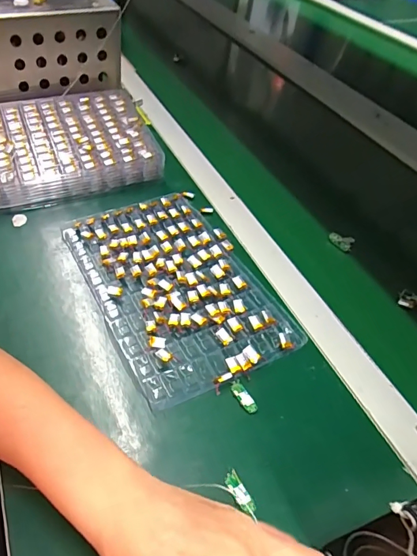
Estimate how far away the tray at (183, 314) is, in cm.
44.6
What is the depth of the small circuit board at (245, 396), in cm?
36.0
